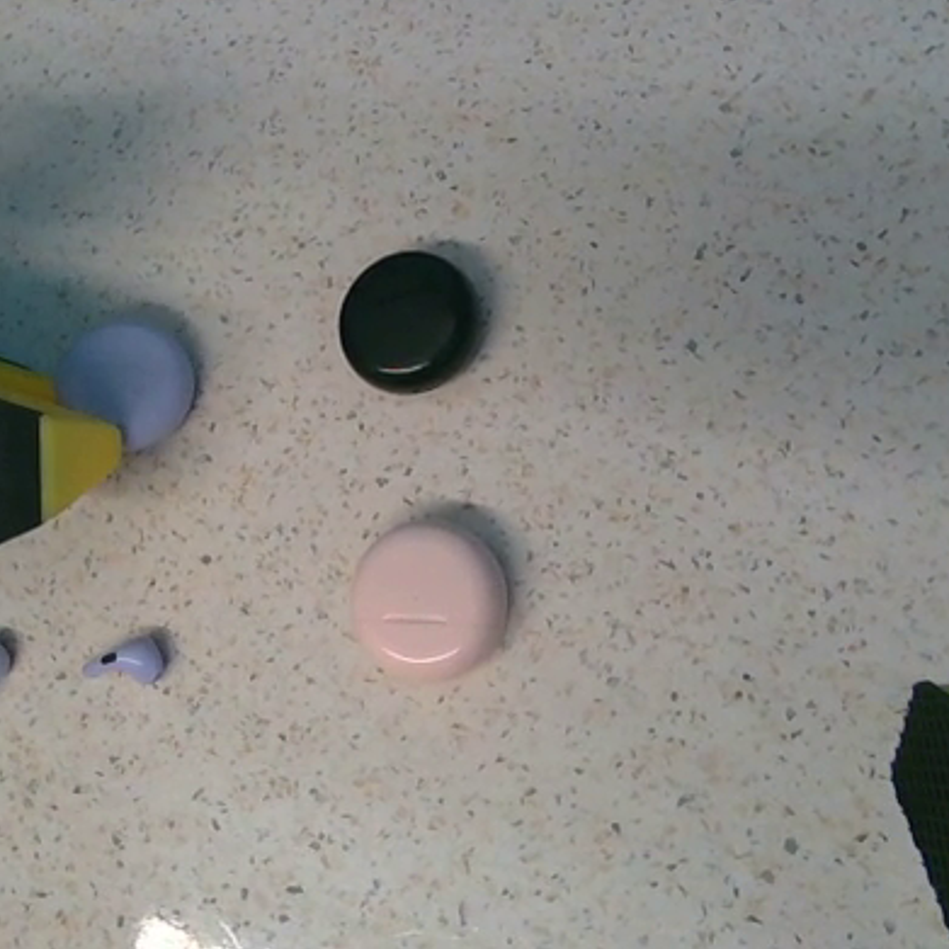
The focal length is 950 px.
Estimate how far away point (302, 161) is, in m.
0.371
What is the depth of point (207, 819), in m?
0.310
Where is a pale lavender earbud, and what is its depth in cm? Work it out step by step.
Location: (139, 656)
Edge pixels: (95, 660), (163, 660)
Apparent size = 163 - 95 = 68 px
Physical size ~ 2.4 cm
Depth = focal length * physical size / apparent size = 950 * 2.4 / 68 = 33.5 cm
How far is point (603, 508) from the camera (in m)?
0.295
